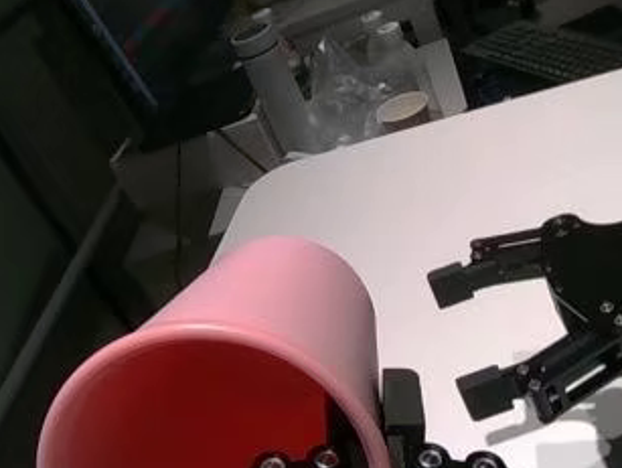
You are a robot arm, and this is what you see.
i need the depth for pixel [69, 47]
Options: 1.320 m | 0.620 m | 2.811 m
1.320 m
i need the depth for pixel [383, 43]
Options: 1.110 m | 2.046 m | 0.603 m
1.110 m
i need the depth for pixel [608, 120]
Options: 1.302 m | 0.669 m
0.669 m
i need the depth for pixel [248, 1]
Options: 2.684 m | 1.649 m
1.649 m
